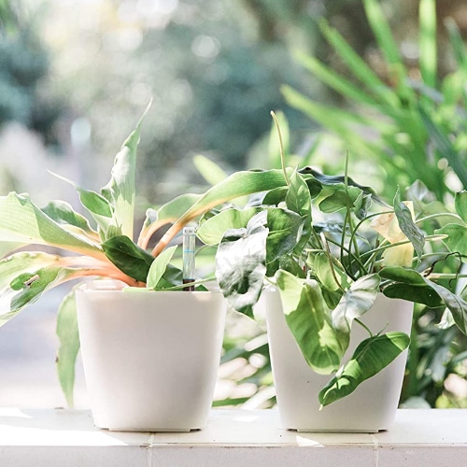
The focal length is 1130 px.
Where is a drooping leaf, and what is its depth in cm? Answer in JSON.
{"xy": [222, 196], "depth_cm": 109.2}
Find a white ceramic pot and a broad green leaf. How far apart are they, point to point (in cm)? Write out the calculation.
White ceramic pot: at (309, 384), depth ≈ 107.1 cm
Broad green leaf: at (124, 183), depth ≈ 111.6 cm
Difference in the image plane ≈ 26.3 cm
Depth difference = 111.6 - 107.1 = 4.5 cm
Straight-line distance = sqrt(difference in the image plane^2 + depth difference^2) = sqrt(26.3^2 + 4.5^2) = 26.7 cm
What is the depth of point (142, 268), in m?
1.09
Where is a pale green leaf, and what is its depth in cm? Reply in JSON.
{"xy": [67, 346], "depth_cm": 118.9}
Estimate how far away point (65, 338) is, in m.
1.19
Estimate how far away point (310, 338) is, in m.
0.98
